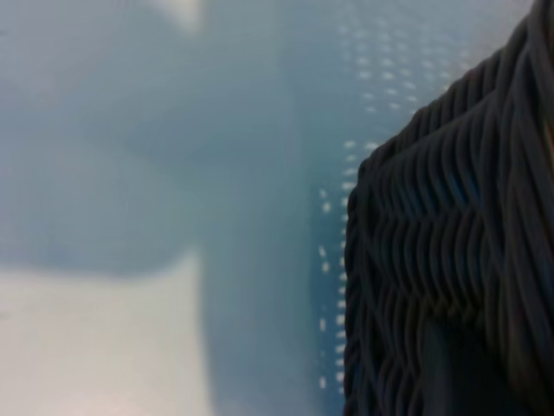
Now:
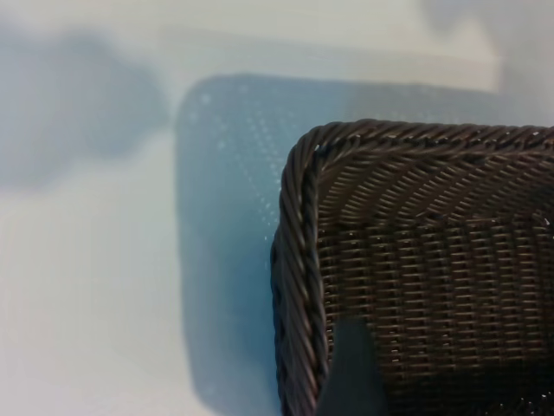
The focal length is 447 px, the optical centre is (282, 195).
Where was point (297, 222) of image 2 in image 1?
moved
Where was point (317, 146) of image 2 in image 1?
moved
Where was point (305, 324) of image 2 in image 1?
moved
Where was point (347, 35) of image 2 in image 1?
out of view
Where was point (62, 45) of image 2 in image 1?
out of view
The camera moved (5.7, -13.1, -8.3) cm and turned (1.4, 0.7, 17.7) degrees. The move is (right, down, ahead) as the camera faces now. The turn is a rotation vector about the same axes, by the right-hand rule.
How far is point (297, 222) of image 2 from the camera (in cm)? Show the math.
In image 1: it moved, so can't triangulate
Estimated depth ≈ 11.1 cm
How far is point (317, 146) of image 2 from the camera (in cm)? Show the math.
In image 1: it moved, so can't triangulate
Estimated depth ≈ 11.5 cm
